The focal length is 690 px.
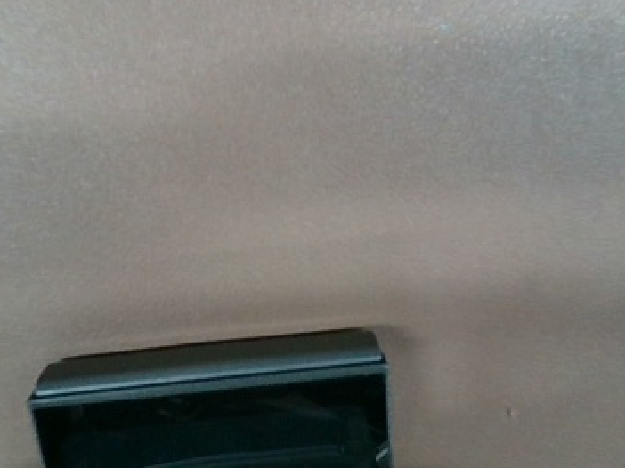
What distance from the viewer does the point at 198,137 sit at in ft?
0.457

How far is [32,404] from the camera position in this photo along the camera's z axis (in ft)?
0.434

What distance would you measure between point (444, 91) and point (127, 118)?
64mm

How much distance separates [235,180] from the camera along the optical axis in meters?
0.142

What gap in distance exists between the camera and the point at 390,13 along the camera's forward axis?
138 mm

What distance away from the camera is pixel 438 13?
139 mm

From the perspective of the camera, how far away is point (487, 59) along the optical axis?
142 mm

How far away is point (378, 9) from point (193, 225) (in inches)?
2.23

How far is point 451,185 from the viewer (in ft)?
0.479

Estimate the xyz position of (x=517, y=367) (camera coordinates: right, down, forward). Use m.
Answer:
(0.046, 0.030, 0.156)

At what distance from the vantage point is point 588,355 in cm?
15.7

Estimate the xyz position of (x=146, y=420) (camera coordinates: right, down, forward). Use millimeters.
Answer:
(-33, 38, 136)

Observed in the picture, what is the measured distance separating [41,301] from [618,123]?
4.99 inches

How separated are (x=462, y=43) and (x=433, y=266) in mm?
46

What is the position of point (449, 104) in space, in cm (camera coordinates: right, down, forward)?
(2.8, -2.6, 14.3)

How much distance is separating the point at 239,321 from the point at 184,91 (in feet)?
0.162

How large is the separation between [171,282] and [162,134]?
31mm

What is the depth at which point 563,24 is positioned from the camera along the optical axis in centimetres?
14.2
